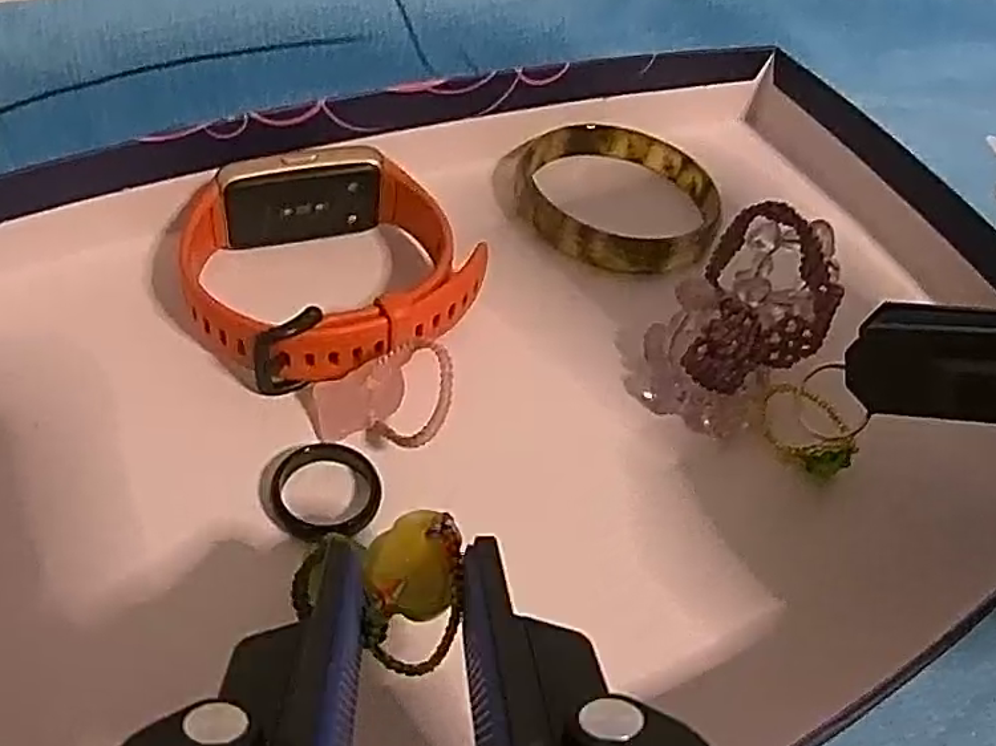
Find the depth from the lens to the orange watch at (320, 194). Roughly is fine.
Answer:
20 centimeters
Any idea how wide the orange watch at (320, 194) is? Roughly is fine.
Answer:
7 centimeters
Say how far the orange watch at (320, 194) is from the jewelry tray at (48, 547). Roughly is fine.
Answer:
11 centimeters
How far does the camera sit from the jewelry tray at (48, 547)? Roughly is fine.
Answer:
15 centimeters
